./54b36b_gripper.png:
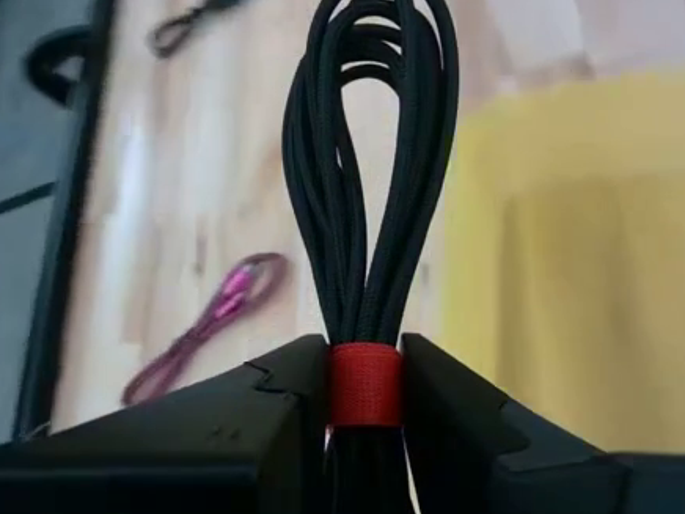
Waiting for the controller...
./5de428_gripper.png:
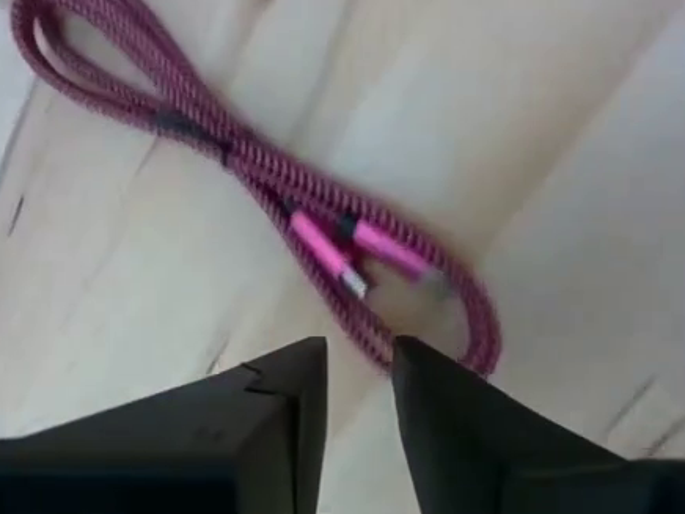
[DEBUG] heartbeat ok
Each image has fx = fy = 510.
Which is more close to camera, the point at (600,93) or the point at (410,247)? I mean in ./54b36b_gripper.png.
point at (410,247)
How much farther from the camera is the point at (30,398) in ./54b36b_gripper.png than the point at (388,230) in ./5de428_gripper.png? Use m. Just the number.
0.257
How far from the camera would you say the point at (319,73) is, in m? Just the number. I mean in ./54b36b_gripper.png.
0.122
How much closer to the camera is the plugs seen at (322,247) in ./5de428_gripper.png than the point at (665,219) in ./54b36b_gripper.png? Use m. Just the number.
0.107
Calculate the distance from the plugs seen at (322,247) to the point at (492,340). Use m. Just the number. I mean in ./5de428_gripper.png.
0.045
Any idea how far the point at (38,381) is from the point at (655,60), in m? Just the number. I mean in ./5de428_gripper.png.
0.188
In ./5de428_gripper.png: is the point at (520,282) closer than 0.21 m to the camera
yes
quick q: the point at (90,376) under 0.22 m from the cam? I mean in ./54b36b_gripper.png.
no
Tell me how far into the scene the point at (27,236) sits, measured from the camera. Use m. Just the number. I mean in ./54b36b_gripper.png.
2.085
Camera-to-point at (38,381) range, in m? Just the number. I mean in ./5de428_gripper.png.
0.159
